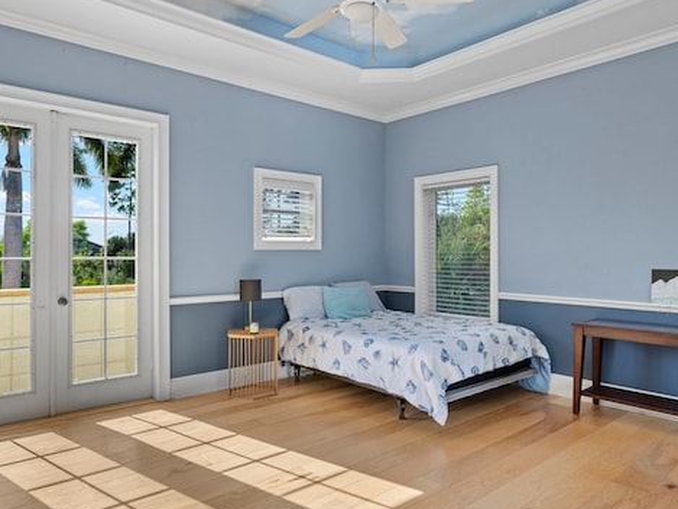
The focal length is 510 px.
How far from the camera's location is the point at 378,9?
126 inches

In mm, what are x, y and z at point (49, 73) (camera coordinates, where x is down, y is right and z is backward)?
(-1371, -2183, -3921)

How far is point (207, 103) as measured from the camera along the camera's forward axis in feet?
15.5

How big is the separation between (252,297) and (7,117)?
89.3 inches

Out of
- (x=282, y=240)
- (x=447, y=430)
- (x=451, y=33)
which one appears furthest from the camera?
(x=282, y=240)

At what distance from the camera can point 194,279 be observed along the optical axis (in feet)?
15.2

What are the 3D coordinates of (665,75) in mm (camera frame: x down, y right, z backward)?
(-1388, 2542, -3843)

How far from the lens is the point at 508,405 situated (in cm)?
419

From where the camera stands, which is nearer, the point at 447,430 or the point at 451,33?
the point at 447,430

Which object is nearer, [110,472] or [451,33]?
[110,472]

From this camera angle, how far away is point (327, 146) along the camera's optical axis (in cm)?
567

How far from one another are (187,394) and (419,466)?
241 cm

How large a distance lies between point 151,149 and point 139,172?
23 centimetres

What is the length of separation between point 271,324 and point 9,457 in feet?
7.98

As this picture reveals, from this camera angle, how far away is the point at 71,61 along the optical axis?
4015 millimetres

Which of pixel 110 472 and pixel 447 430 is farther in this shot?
pixel 447 430

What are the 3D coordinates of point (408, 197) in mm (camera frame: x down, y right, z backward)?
(-670, 820, -5922)

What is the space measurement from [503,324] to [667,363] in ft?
4.32

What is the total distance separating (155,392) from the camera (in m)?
4.43

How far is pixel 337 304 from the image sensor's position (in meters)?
5.20

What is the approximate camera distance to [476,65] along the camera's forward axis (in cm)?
453

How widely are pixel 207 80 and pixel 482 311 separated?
3.54 m

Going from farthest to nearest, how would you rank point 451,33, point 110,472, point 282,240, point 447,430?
point 282,240 → point 451,33 → point 447,430 → point 110,472
